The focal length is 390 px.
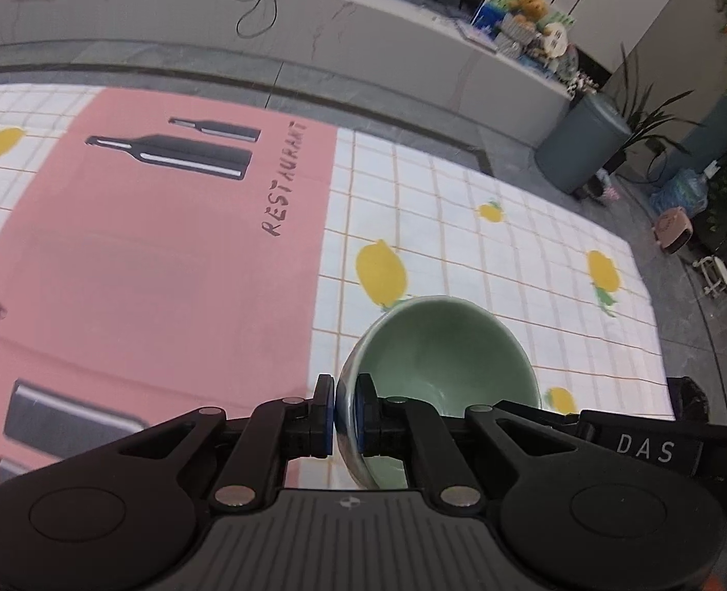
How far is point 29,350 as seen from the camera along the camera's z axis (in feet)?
0.62

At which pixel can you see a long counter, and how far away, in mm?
[347, 36], 1083 mm

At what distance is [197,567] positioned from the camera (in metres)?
0.04

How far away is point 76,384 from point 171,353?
7.3 cm

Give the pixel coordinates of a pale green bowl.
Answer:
(439, 355)

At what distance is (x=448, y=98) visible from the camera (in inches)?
50.74

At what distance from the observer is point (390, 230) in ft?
1.16

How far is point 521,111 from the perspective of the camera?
4.267 ft

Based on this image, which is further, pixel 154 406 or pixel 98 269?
pixel 98 269

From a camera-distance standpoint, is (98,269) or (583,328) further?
(583,328)

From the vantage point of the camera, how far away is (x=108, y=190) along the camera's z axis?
26.8 cm

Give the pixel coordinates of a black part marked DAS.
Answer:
[645,448]

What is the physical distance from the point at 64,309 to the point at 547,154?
5.234 feet

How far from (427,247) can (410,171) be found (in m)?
0.11

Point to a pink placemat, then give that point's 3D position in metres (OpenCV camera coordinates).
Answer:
(166, 258), at (-0.148, -0.028, 0.262)

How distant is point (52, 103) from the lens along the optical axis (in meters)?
0.29

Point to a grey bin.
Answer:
(579, 144)

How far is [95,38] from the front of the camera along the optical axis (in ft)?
3.06

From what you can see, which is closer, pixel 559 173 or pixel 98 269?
pixel 98 269

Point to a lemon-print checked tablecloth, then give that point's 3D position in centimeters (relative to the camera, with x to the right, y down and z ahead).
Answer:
[476,215], at (12.8, -8.9, 41.3)

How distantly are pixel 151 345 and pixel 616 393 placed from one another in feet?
1.52

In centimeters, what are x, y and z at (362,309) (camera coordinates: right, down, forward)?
(0.0, 1.1, 30.2)

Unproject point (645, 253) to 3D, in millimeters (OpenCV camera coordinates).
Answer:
(1339, -194, 1451)
